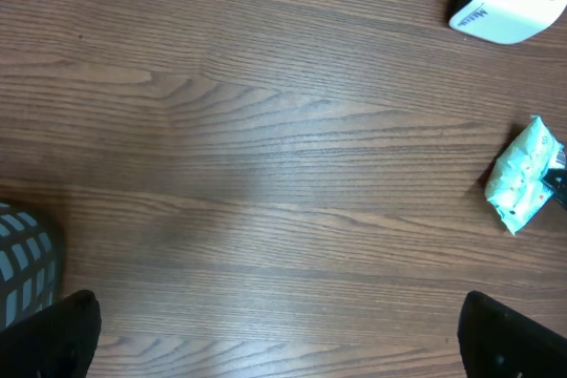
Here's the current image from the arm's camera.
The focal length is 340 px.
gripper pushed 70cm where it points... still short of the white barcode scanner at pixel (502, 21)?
no

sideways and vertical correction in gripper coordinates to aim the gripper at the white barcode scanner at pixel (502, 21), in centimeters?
23.0cm right; 7.5cm up

